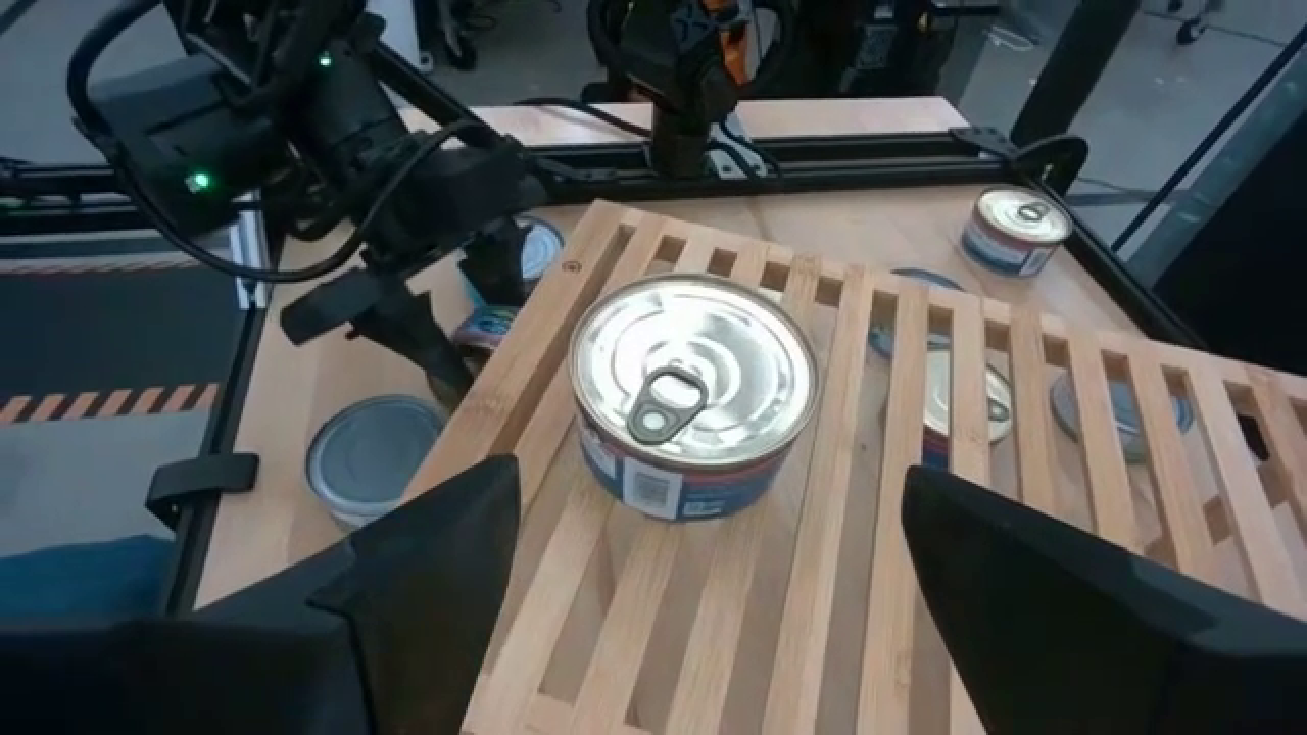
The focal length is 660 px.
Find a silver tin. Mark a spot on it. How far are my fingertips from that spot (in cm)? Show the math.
Where the fingertips would meet: at (721, 480), depth ≈ 10.9 cm
Silver tin: at (691, 364), depth ≈ 23.1 cm
Ahead = object depth - fingertip depth = 23.1 - 10.9 = 12.2 cm
Right of the fingertips ≈ 0.1 cm
Down from the fingertips ≈ -2.0 cm
Total distance = √(ahead² + right² + down²) = √(12.2² + 0.1² + (-2.0)²) = 12.4 cm
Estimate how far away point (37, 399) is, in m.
1.368
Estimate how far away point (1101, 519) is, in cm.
25.2
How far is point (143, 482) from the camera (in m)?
1.263
